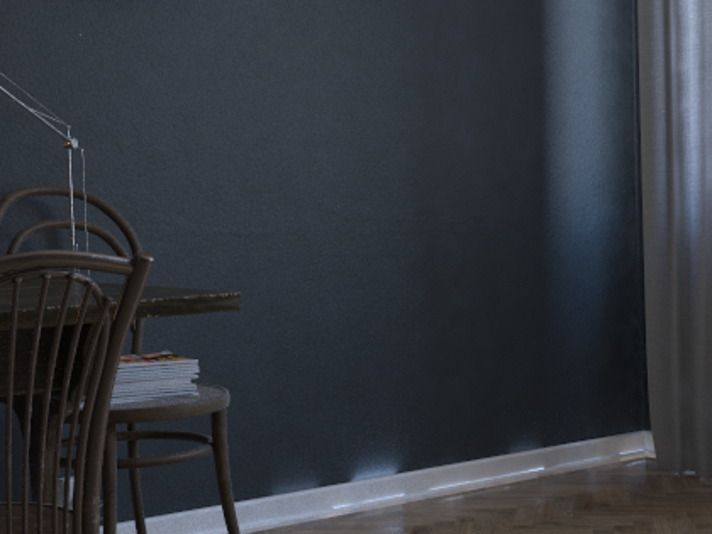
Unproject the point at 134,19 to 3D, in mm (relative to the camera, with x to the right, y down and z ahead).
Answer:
(-546, -611, 3747)

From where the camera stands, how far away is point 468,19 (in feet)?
14.4

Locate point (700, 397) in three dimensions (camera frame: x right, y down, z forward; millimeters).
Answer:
(1022, 387, 4418)

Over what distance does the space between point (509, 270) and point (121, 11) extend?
1446 mm

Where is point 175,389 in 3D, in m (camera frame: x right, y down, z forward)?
(-0.39, 0.26, 3.25)

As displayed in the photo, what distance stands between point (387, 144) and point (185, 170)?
652 millimetres

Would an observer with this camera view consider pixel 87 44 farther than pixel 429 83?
No

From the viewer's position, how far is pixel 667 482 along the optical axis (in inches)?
173

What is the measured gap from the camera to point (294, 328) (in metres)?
4.05

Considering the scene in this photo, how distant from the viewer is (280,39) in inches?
158

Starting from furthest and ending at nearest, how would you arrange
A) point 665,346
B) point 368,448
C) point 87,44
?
point 665,346, point 368,448, point 87,44

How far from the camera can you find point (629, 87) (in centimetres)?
479

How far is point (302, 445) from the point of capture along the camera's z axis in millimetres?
4071

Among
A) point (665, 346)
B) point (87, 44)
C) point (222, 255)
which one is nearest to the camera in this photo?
point (87, 44)

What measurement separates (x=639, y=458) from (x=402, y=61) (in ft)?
5.00

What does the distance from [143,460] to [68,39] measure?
3.60 ft

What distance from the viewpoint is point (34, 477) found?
267 cm

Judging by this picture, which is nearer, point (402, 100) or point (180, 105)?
point (180, 105)

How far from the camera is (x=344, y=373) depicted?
4.15 m

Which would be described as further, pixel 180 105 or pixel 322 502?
pixel 322 502

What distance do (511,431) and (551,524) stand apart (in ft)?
2.14

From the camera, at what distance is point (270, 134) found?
13.1 ft

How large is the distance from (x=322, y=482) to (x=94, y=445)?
6.62 feet
